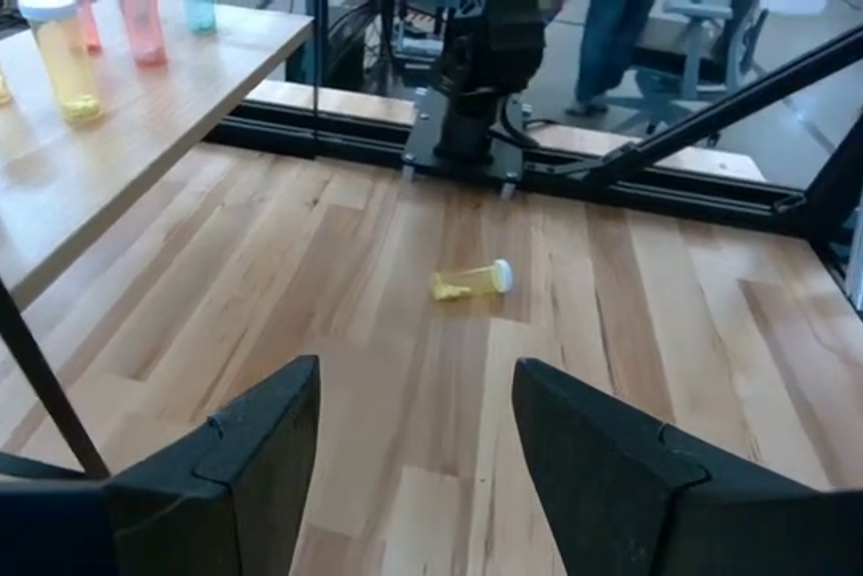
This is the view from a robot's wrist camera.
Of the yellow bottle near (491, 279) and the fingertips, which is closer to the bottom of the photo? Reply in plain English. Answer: The fingertips are nearer the bottom of the photo than the yellow bottle near (491, 279).
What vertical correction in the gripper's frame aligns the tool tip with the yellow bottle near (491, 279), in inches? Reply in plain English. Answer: The up/down move of the end effector in its own frame that lines it up with the yellow bottle near (491, 279) is 3.0 inches down.
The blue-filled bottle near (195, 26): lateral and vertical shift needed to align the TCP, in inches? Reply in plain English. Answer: Needs 6.3 inches left and 4.5 inches up to point at the blue-filled bottle near (195, 26).
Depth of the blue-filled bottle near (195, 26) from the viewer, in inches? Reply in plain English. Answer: Around 16.4 inches.
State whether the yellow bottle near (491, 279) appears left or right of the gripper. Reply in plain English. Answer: Right, I think.
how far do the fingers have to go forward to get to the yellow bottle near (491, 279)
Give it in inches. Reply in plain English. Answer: About 11.8 inches.
